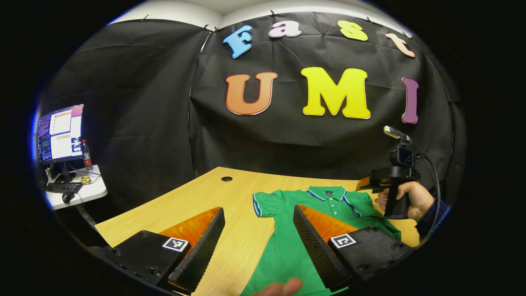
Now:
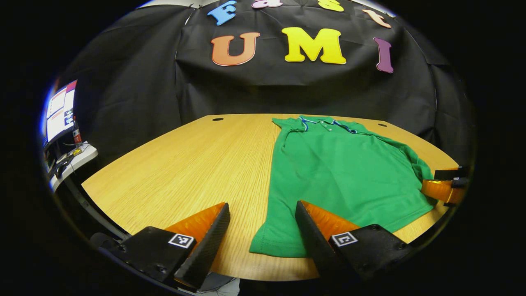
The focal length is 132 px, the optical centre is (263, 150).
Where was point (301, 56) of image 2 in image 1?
[321, 108]
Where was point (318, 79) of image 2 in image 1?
[337, 138]
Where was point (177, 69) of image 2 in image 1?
[191, 108]
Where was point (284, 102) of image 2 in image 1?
[298, 162]
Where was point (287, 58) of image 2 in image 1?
[305, 110]
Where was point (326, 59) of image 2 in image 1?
[349, 113]
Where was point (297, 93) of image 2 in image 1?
[313, 153]
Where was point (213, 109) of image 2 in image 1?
[226, 161]
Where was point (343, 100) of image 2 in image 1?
[363, 159]
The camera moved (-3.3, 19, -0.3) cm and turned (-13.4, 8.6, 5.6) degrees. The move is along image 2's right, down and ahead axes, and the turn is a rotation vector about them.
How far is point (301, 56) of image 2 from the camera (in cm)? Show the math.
In image 1: (321, 108)
Lens distortion: too large to triangulate
Depth by eye ≈ 49.7 cm
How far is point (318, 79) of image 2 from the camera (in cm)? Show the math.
In image 1: (337, 138)
Lens distortion: too large to triangulate
Depth by eye ≈ 54.2 cm
